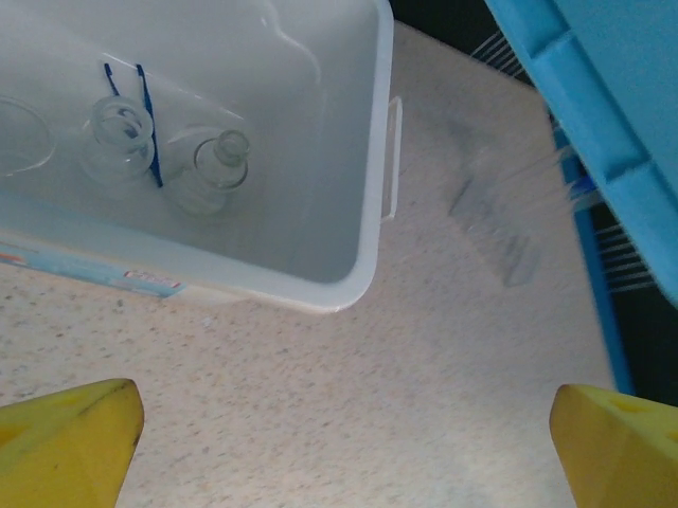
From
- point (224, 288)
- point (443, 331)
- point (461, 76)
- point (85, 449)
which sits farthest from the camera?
point (461, 76)

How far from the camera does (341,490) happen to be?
351mm

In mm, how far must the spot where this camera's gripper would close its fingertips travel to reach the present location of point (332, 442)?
296

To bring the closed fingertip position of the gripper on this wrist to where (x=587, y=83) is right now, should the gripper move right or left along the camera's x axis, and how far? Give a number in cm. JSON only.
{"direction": "right", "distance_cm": 12.0}

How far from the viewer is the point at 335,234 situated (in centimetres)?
22.9

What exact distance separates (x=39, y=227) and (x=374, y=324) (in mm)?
323

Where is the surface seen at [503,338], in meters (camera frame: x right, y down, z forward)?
(0.211, 0.109, 0.527)

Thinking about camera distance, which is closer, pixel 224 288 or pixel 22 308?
pixel 224 288

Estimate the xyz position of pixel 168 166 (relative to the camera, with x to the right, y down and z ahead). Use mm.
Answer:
(-139, -71, 335)

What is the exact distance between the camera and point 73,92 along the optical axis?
1.030 ft

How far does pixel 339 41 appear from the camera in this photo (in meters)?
0.29

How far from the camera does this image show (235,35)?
1.018ft

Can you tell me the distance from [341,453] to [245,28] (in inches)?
14.00

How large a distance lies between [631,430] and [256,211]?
1.116 feet

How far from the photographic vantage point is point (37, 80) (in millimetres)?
302

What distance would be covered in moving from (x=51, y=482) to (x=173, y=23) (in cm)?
32.7

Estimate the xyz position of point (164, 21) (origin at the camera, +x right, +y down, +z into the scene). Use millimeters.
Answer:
(-130, -173, 305)

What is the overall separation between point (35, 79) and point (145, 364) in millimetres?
226

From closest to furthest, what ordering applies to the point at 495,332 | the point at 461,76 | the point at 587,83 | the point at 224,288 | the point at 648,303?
the point at 224,288 < the point at 587,83 < the point at 495,332 < the point at 461,76 < the point at 648,303

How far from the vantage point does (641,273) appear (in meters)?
0.70

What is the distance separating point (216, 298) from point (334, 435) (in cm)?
16.1

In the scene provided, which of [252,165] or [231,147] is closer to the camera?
[231,147]

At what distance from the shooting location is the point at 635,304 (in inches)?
27.65

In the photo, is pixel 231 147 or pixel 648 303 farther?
pixel 648 303

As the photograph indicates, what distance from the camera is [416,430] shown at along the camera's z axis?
41.2cm

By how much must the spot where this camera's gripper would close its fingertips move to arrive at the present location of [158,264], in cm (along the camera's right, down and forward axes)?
(-7.0, -3.0, 6.3)

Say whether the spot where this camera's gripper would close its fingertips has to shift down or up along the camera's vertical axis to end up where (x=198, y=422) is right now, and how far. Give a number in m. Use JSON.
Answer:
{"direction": "down", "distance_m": 0.091}
